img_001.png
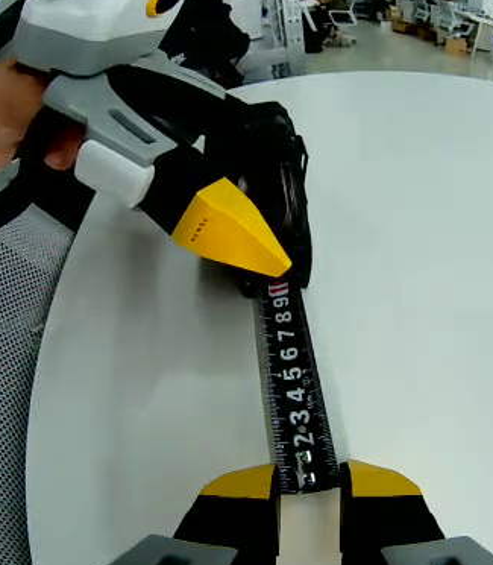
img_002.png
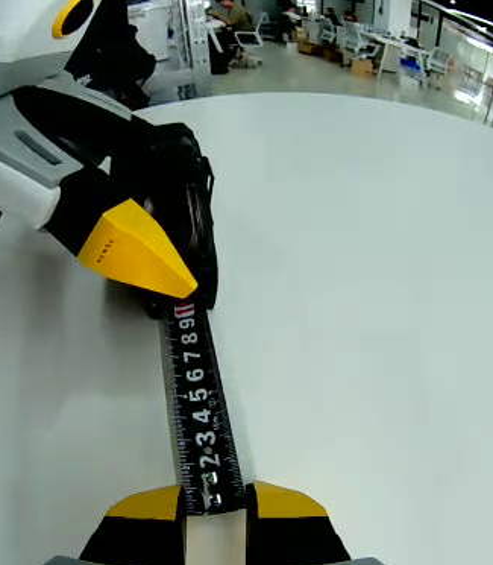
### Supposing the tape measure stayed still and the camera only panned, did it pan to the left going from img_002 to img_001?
yes

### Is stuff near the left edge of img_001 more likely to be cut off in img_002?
yes

